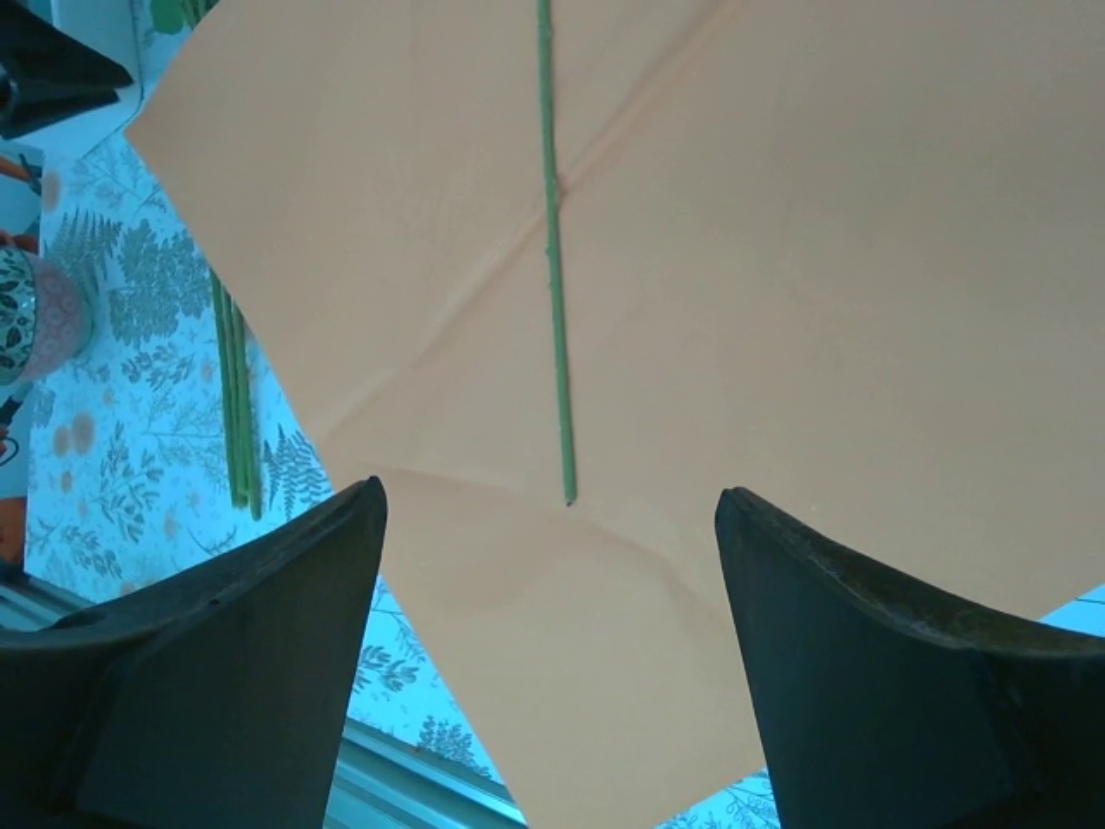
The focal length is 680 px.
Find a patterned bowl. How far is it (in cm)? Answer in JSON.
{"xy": [44, 310], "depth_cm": 55.2}
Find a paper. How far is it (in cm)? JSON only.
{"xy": [834, 215], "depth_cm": 28.9}
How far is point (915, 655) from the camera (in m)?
0.067
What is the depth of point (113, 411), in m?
0.586
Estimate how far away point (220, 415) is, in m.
0.506
